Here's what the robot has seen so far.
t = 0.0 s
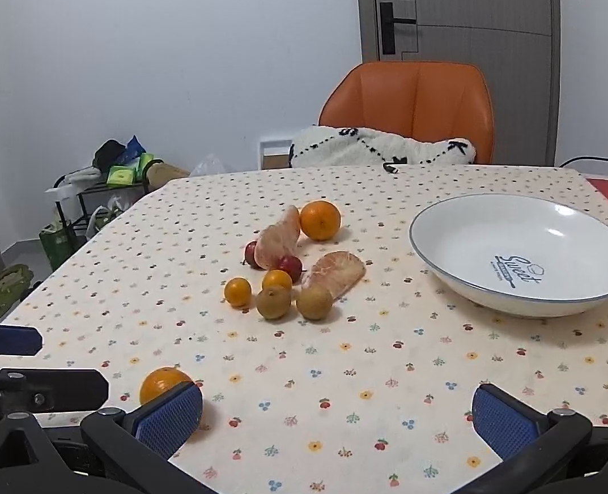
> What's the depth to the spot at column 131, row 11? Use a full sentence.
The spot at column 131, row 11 is at a depth of 1.74 meters.
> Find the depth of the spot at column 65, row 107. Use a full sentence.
The range from the camera to the spot at column 65, row 107 is 2.01 meters.
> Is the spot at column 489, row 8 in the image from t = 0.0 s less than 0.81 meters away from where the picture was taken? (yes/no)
No.
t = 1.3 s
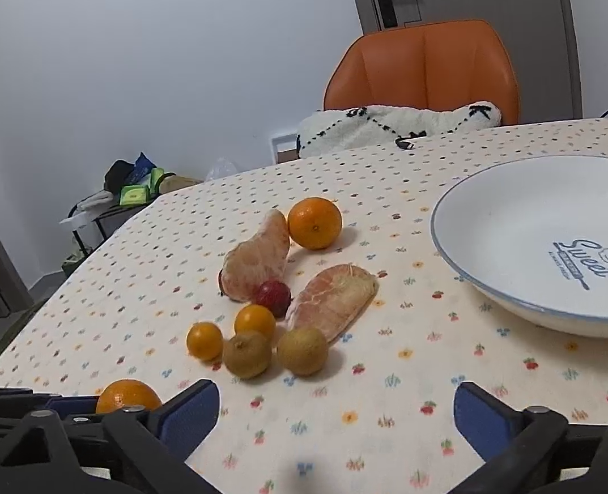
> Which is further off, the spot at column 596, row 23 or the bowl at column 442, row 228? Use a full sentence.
Of the spot at column 596, row 23 and the bowl at column 442, row 228, the more distant from the viewpoint is the spot at column 596, row 23.
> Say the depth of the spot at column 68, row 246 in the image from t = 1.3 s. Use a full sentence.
From the lens, the spot at column 68, row 246 in the image from t = 1.3 s is about 2.38 meters away.
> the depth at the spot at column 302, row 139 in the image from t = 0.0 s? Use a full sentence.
Along the camera's viewing axis, the spot at column 302, row 139 in the image from t = 0.0 s is 1.10 meters out.
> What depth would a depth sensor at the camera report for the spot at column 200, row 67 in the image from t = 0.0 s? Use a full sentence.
The camera sees the spot at column 200, row 67 in the image from t = 0.0 s at a depth of 1.84 meters.
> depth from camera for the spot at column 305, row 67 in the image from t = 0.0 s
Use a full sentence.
The picture puts the spot at column 305, row 67 in the image from t = 0.0 s at a depth of 1.78 meters.
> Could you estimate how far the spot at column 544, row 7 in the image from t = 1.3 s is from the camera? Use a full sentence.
The depth of the spot at column 544, row 7 in the image from t = 1.3 s is 1.33 meters.
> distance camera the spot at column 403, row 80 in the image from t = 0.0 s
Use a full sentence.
Measured from the camera, the spot at column 403, row 80 in the image from t = 0.0 s is 1.08 meters away.
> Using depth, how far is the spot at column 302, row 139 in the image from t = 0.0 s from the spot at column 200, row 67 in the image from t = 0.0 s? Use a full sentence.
The direct distance between the spot at column 302, row 139 in the image from t = 0.0 s and the spot at column 200, row 67 in the image from t = 0.0 s works out to 1.05 meters.
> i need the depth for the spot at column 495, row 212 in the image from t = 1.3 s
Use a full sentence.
From where the picture was taken, the spot at column 495, row 212 in the image from t = 1.3 s is about 0.28 meters away.
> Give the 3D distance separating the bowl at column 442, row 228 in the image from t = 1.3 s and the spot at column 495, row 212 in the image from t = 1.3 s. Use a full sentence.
As the crow flies, the bowl at column 442, row 228 in the image from t = 1.3 s to the spot at column 495, row 212 in the image from t = 1.3 s is 0.06 meters.
